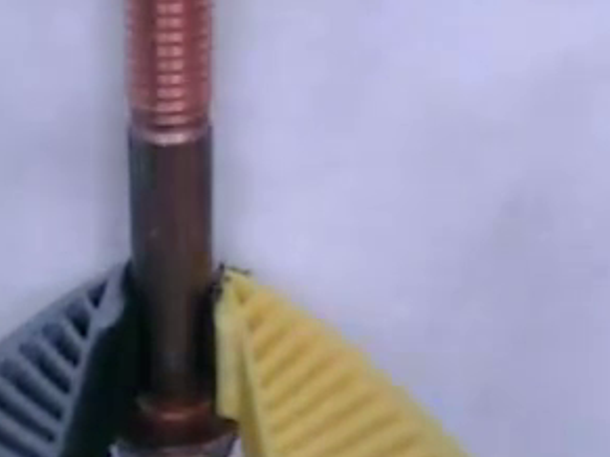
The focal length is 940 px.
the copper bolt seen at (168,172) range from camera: 107 mm
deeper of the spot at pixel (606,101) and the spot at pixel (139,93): the spot at pixel (606,101)
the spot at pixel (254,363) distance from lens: 110 mm
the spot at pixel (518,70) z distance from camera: 124 mm
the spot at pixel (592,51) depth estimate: 125 mm
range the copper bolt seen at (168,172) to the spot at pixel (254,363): 24 mm
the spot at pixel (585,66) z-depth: 125 mm
